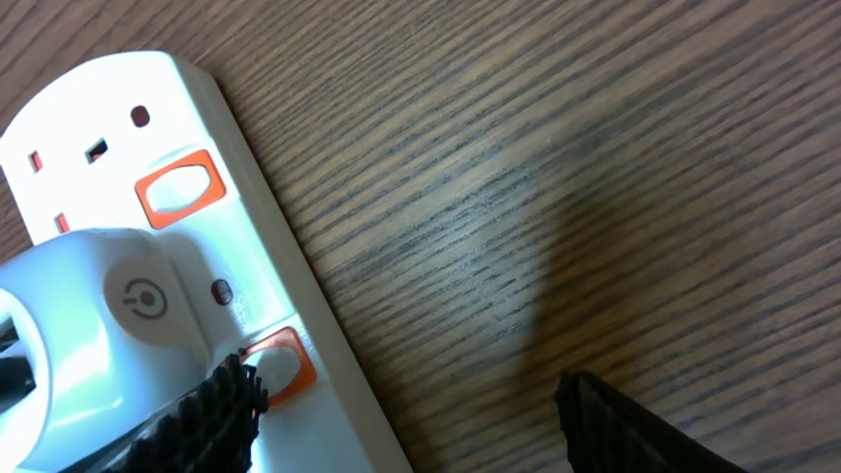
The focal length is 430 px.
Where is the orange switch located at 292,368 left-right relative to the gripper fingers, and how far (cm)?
Left: 3.1 cm.
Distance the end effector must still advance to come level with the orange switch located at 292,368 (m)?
0.011 m.
